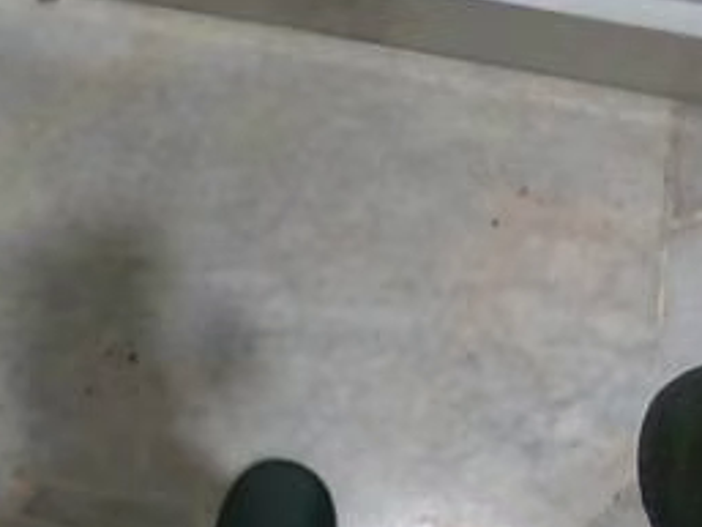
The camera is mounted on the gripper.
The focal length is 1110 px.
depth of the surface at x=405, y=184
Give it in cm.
~66 centimeters
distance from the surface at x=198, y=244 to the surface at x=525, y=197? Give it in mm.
~192 millimeters
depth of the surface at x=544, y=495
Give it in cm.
~63 centimeters
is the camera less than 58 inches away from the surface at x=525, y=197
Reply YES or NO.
YES
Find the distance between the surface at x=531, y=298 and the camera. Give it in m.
~0.65 meters
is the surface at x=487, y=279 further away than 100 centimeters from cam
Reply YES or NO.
NO
